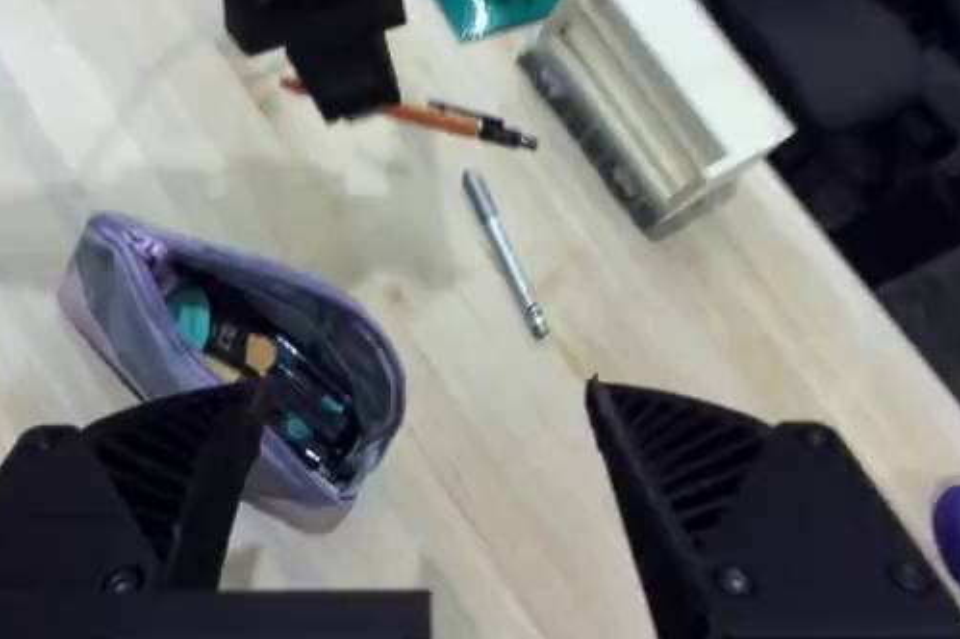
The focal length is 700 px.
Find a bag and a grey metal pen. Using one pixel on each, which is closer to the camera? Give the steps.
Bag: pixel (329, 360), depth ≈ 42.3 cm
Grey metal pen: pixel (476, 187), depth ≈ 54.8 cm
Depths: 42.3 < 54.8
Answer: bag
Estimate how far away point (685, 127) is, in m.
0.542
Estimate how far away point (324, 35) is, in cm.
27.2
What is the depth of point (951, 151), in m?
2.201
